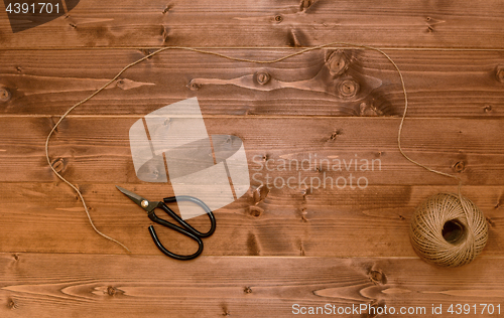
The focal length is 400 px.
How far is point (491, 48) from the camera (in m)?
0.59
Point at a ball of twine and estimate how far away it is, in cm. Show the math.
Position in the image: (448, 230)
Edges: (411, 223), (487, 236)
Apparent span = √((487 - 411)² + (236 - 223)²) = 77 px
True span ≈ 9.8 cm
Depth = focal length × true span / apparent span = 400 × 9.8 / 77 = 50.9 cm
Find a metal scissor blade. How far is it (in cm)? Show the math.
Position in the image: (132, 195)
Edges: (116, 185), (143, 207)
Apparent span = √((143 - 116)² + (207 - 185)²) = 35 px
True span ≈ 4.8 cm
Depth = focal length × true span / apparent span = 400 × 4.8 / 35 = 54.9 cm
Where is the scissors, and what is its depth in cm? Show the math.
Position in the image: (175, 216)
Edges: (116, 185), (204, 237)
Apparent span = √((204 - 116)² + (237 - 185)²) = 102 px
True span ≈ 13.9 cm
Depth = focal length × true span / apparent span = 400 × 13.9 / 102 = 54.5 cm
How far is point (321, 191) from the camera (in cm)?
57.5
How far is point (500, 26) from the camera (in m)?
0.59
